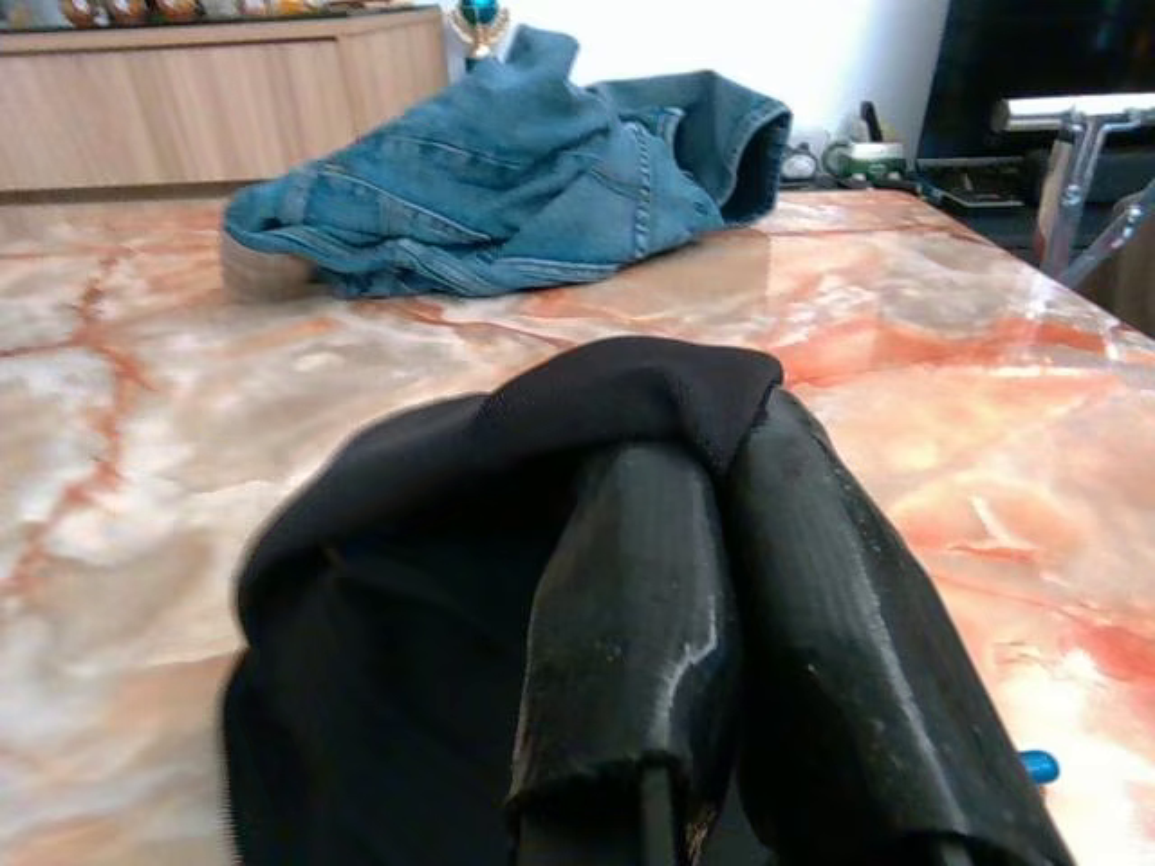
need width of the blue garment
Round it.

0.14m

